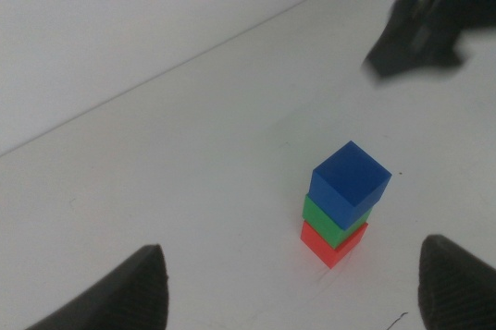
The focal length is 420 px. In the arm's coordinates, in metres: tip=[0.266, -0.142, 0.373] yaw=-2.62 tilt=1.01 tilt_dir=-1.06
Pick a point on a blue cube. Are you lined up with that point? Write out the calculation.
Blue cube: pixel (350, 183)
Going straight down, the gripper lands: below the picture
Error right in the picture ≈ 0.055 m
Error up in the picture ≈ 0.153 m
Picture right, in the arm's axes = (cos(yaw), sin(yaw)) = (cos(-2.62), sin(-2.62)) = (-0.867, -0.498)
Picture up, in the arm's axes = (-sin(yaw), cos(yaw)) = (0.498, -0.867)
Move = error right × picture right + error up × picture up = 0.055 × (-0.867, -0.498) + 0.153 × (0.498, -0.867) = (0.029, -0.160) m
Goal = tip + move = (0.266, -0.142) + (0.029, -0.160) = (0.295, -0.302) m
Distance to move = √(0.029² + (-0.160)²) = 0.163 m
Lined up (within 0.02 m)? 0.163 ≥ 0.02, so no
